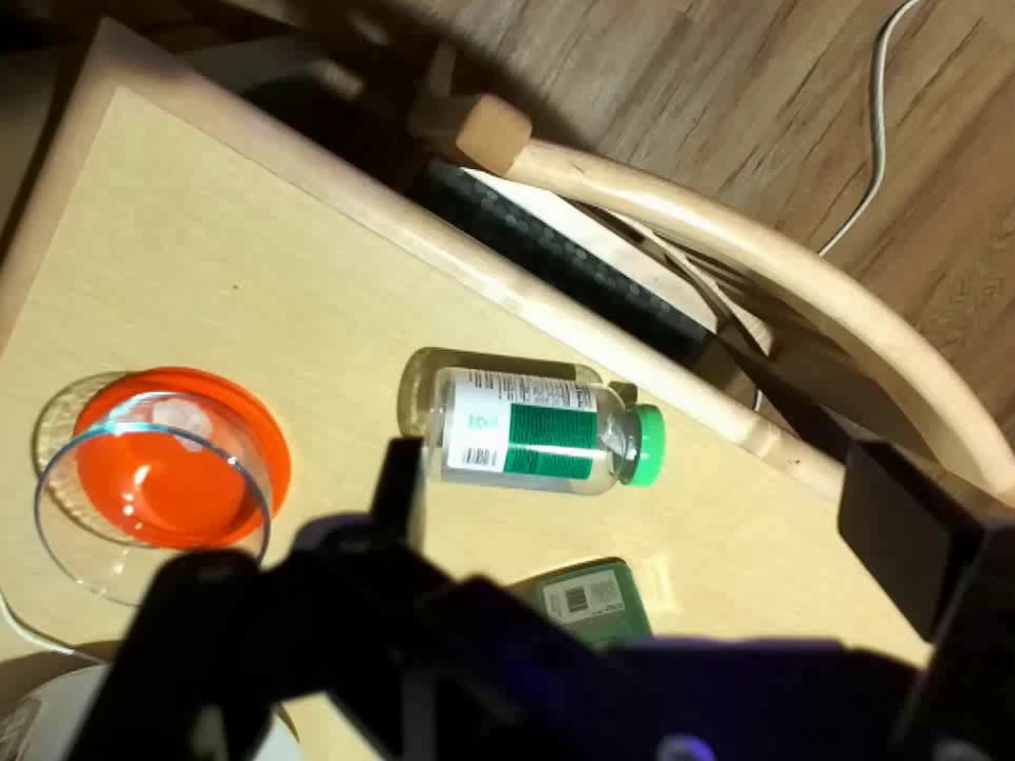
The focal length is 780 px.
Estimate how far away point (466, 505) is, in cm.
62.2
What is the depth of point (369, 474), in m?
0.601
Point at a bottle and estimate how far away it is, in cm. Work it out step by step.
Pixel: (530, 431)
Endpoints: (429, 422), (664, 444)
Span in the image = √((664 - 429)² + (444 - 422)²) = 236 px
Actual span ≈ 16.1 cm
Distance from the camera = focal length × actual span / span in the image = 780 × 16.1 / 236 = 53.2 cm
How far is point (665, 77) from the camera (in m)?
1.292
